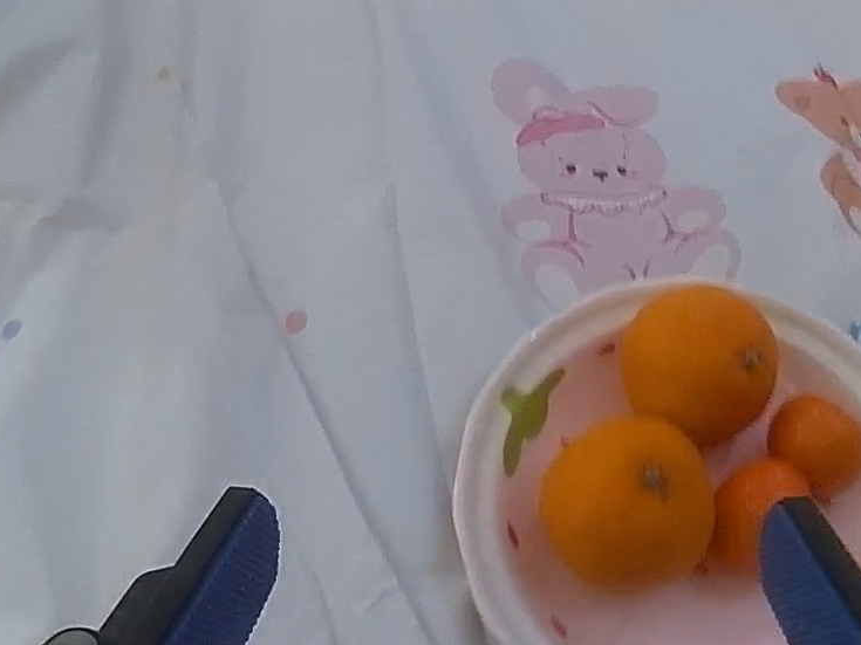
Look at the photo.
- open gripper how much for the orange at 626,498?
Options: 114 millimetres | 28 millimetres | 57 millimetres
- 57 millimetres
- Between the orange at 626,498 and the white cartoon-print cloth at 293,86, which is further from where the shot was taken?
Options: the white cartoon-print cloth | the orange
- the white cartoon-print cloth
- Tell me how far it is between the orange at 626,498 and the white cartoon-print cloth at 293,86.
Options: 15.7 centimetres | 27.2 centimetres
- 27.2 centimetres
